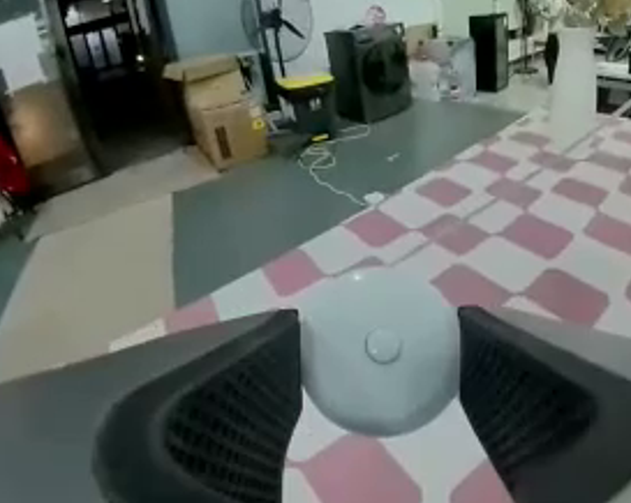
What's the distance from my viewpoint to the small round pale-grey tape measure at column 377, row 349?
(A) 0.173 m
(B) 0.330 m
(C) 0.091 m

C

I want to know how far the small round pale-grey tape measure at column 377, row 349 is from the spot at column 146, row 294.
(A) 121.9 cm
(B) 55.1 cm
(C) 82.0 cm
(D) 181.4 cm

D

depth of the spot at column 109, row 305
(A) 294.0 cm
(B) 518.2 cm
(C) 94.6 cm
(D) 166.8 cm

D

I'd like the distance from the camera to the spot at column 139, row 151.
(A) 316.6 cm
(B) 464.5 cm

A

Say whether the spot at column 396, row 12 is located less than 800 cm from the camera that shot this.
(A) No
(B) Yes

B

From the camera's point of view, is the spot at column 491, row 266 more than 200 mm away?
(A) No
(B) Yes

B

